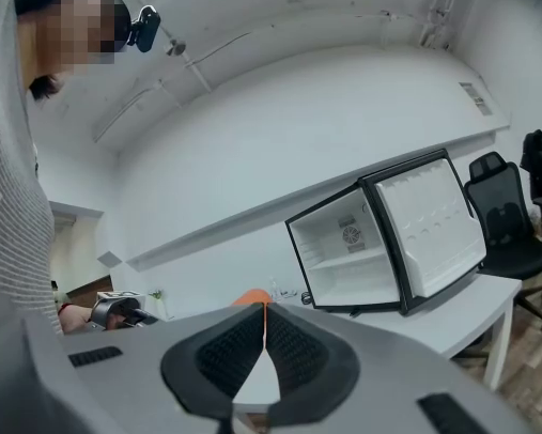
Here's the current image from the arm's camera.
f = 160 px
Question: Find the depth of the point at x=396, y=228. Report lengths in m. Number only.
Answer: 0.423

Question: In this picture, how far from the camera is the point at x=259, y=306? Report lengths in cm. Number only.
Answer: 9.8

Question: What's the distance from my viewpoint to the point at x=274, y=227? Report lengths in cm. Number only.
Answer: 130.3

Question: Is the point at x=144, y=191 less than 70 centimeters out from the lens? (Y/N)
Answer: N

